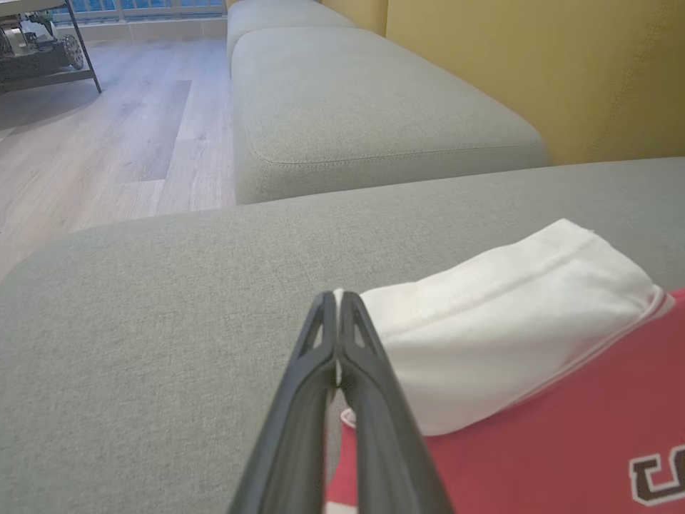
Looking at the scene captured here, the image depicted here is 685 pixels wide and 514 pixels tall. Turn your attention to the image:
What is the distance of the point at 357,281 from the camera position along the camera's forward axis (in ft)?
0.892

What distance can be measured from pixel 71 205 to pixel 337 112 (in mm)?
919

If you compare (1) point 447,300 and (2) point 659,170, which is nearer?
(1) point 447,300

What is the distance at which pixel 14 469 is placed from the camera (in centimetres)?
17.1

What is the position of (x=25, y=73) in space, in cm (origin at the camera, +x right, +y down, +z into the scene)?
(-187.0, -108.5, 197.6)

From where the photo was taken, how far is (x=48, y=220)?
3.181 feet

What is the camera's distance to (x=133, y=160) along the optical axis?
1.269 meters

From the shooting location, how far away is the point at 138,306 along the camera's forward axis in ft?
0.845

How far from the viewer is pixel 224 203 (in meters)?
1.065

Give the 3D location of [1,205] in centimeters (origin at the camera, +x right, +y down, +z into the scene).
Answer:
(-105.7, -16.2, 102.8)

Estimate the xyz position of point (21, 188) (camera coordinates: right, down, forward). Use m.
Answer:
(-1.057, -0.229, 1.101)

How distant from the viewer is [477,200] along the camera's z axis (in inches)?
14.88

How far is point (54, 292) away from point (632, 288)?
14.98 inches

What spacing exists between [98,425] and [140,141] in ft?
4.898

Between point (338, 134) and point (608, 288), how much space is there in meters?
0.499

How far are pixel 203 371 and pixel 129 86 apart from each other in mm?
2335

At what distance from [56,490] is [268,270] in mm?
184

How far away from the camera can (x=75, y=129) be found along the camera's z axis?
1473 mm

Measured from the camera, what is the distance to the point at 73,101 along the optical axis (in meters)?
1.754

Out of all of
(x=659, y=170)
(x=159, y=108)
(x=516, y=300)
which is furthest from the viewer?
(x=159, y=108)

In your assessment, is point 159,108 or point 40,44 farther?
point 40,44

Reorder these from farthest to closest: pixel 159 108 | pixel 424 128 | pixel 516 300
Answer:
pixel 159 108
pixel 424 128
pixel 516 300
